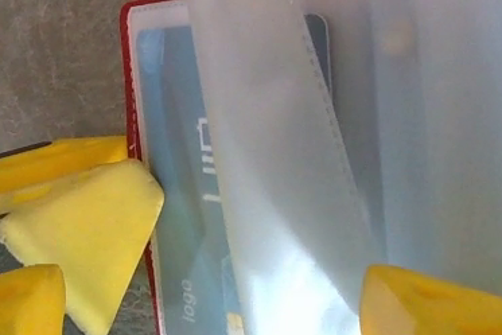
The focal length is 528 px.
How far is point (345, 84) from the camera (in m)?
0.104
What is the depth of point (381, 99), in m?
0.098
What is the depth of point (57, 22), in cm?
19.3
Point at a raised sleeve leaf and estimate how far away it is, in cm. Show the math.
Position in the image: (275, 179)
Edge pixels: (221, 201), (353, 177)
Span in pixels = sqrt((353 - 221)^2 + (201 - 177)^2) = 134 px
True span: about 2.6 cm
Depth = focal length * true span / span in pixels = 528 * 2.6 / 134 = 10.2 cm
